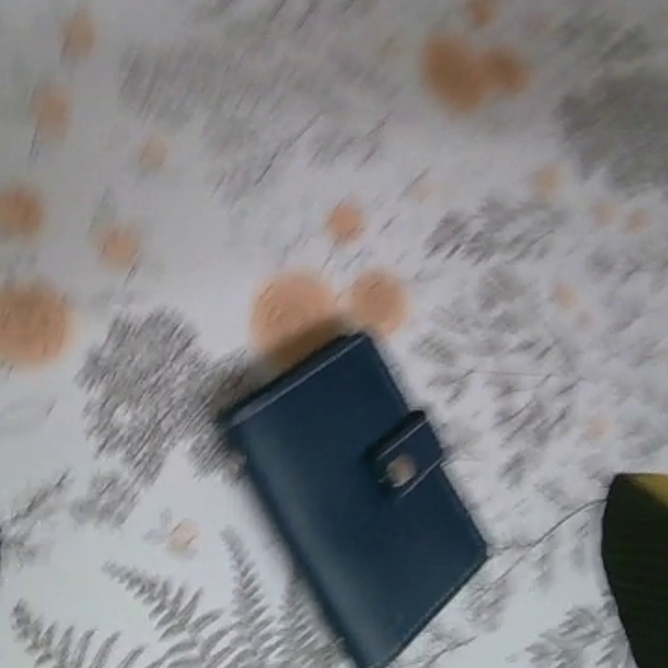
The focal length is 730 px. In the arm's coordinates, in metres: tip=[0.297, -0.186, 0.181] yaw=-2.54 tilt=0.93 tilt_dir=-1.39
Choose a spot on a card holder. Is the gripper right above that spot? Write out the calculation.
Card holder: at (355, 496)
Where the gripper would land: (44, 521)
Offset right in the picture ≈ 0.108 m
Offset up in the picture ≈ 0.009 m
Picture right, in the arm's axes = (cos(yaw), sin(yaw)) = (cos(-2.54), sin(-2.54)) = (-0.824, -0.566)
Picture up, in the arm's axes = (-sin(yaw), cos(yaw)) = (0.566, -0.824)
Move = offset right × picture right + offset up × picture up = 0.108 × (-0.824, -0.566) + 0.009 × (0.566, -0.824) = (-0.084, -0.069) m
New position = tip + move = (0.297, -0.186) + (-0.084, -0.069) = (0.213, -0.255) m
Length of the move = √((-0.084)² + (-0.069)²) = 0.109 m
Lined up (within 0.02 m)? 0.109 ≥ 0.02, so no
